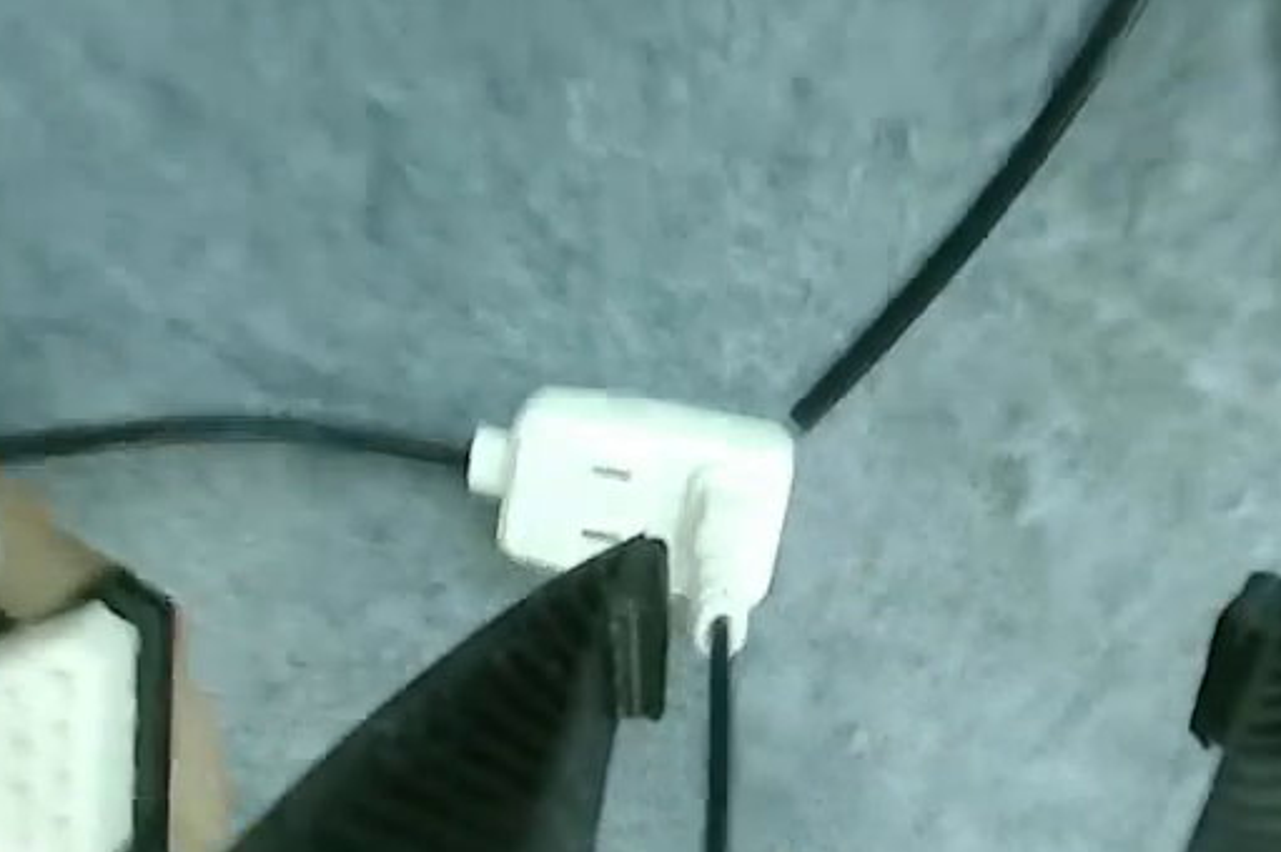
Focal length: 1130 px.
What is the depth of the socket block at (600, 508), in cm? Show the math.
Actual span ≈ 5.8 cm
Opposite edges: (469, 482), (779, 544)
Span in the image = √((779 − 469)² + (544 − 482)²) = 316 px
Depth = focal length × actual span ÷ span in the image = 1130 × 5.8 ÷ 316 = 20.7 cm
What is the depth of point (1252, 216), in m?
0.194
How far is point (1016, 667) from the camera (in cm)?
22.2
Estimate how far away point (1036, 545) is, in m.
0.214
